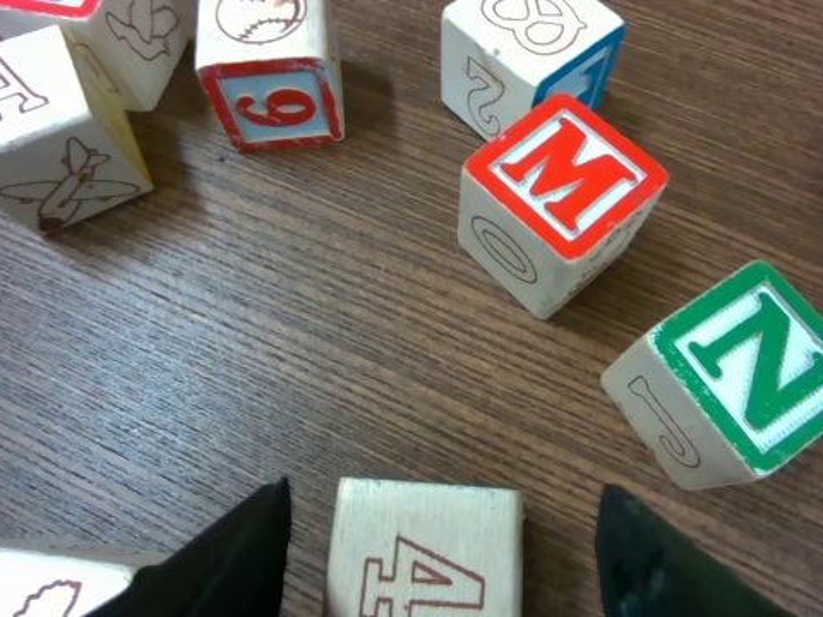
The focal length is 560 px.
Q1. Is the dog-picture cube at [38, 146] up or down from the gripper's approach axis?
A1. Up

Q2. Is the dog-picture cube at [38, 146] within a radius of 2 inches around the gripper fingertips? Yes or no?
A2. No

